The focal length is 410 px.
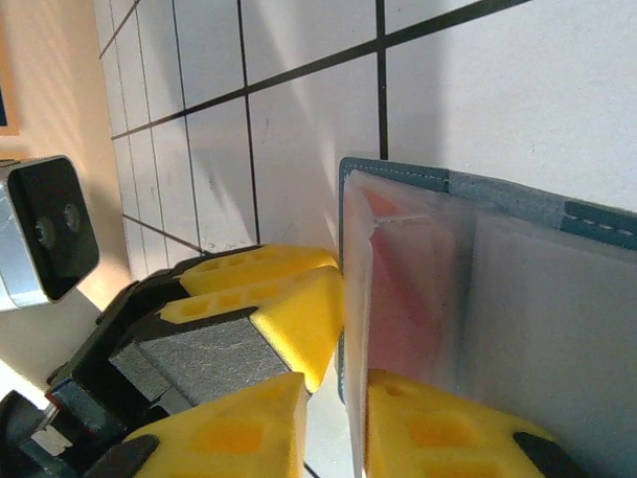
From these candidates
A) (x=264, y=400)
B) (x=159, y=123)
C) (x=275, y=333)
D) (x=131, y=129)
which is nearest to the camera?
(x=264, y=400)

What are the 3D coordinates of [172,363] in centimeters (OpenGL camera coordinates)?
(-4.4, -3.7, -12.4)

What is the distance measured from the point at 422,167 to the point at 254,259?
0.267ft

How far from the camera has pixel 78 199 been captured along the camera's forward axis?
15.3 centimetres

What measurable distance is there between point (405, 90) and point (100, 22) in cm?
50.1

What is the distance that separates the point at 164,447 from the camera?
2.41 inches

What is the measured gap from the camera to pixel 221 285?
0.542ft

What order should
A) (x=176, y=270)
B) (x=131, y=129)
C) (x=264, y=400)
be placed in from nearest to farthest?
1. (x=264, y=400)
2. (x=176, y=270)
3. (x=131, y=129)

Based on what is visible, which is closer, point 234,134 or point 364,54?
point 364,54

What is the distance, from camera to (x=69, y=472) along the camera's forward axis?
4.68 inches

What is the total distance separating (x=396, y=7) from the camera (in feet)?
0.407

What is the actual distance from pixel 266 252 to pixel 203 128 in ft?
0.432

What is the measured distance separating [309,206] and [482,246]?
9.2cm

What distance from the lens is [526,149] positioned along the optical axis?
0.323ft

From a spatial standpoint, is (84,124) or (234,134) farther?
(84,124)

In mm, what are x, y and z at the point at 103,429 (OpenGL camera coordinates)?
(-64, -57, -123)

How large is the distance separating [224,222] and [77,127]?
0.457 meters

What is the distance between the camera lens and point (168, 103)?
32.0 cm

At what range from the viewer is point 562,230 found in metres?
0.091

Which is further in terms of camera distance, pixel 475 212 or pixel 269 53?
pixel 269 53

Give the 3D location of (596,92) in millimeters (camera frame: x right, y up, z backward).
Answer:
(58, 30, -84)

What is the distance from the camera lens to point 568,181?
92 mm

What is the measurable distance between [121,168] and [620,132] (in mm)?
538
